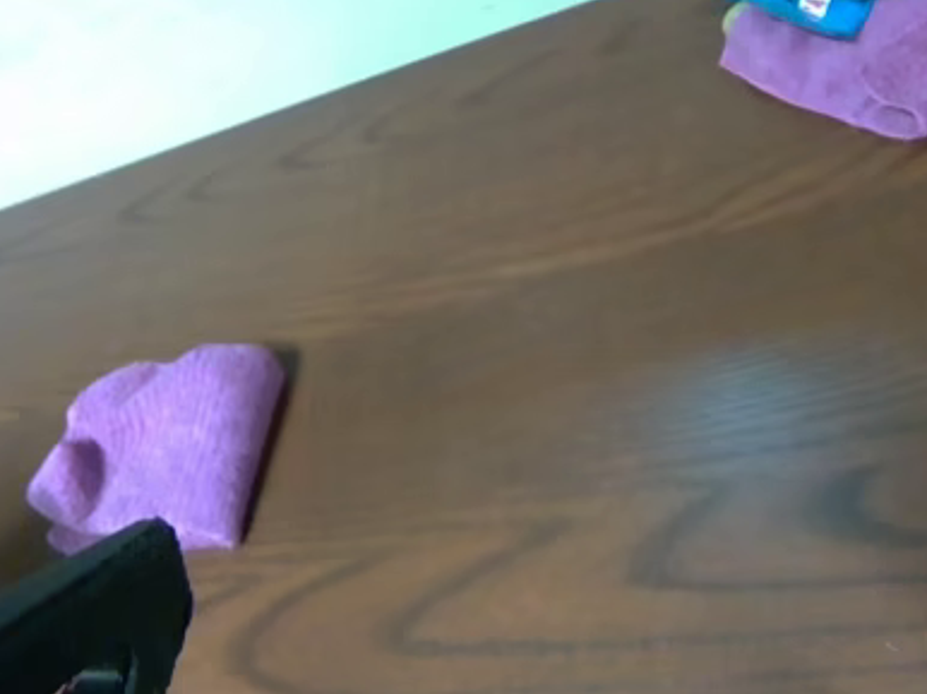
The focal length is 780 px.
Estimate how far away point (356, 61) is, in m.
0.810
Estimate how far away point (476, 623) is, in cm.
39.7
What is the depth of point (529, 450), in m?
0.452
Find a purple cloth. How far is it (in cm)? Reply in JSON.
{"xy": [154, 457], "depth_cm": 51.0}
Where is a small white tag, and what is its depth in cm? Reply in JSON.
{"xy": [810, 1], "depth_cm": 55.4}
